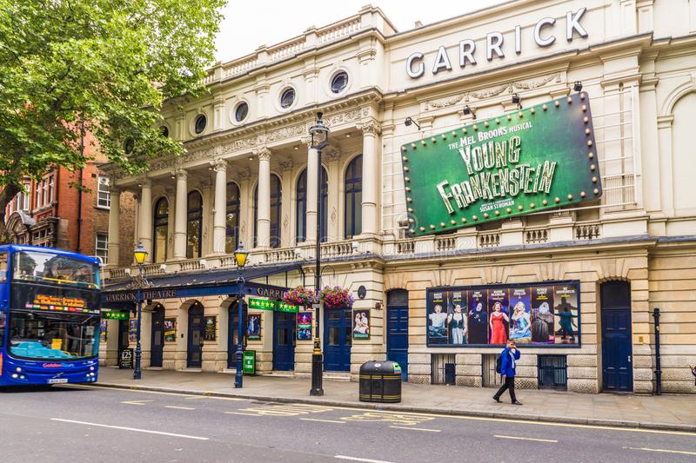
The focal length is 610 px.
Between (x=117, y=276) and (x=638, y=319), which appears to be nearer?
(x=638, y=319)

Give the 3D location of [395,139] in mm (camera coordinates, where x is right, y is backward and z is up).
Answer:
(2034, -26188, 3956)

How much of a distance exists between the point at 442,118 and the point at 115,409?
16589 mm

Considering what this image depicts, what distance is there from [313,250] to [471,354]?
8.15 meters

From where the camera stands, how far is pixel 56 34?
26.4 m

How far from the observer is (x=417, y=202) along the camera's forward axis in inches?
982

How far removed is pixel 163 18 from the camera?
96.4 feet

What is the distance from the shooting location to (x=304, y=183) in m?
29.9

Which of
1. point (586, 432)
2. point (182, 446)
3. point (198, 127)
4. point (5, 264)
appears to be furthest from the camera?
point (198, 127)

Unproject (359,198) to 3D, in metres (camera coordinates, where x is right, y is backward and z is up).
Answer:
(0.54, -27.81, 1.51)

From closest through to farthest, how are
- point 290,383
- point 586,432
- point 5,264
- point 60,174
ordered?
1. point 586,432
2. point 5,264
3. point 290,383
4. point 60,174

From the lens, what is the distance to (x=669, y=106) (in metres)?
21.0

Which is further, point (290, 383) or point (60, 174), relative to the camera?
point (60, 174)

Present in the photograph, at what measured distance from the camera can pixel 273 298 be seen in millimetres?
23734

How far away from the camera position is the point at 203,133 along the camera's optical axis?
31969 millimetres

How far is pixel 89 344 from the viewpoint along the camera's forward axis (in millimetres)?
20766

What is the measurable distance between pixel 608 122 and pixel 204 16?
1985 cm

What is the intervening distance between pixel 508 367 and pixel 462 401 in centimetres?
178

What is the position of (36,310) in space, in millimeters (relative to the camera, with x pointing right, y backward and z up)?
(-9668, -18922, -2454)

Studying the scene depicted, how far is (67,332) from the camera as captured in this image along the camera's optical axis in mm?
19938

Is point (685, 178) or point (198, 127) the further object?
point (198, 127)

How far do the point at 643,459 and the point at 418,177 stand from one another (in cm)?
1677

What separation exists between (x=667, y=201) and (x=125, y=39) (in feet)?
72.4
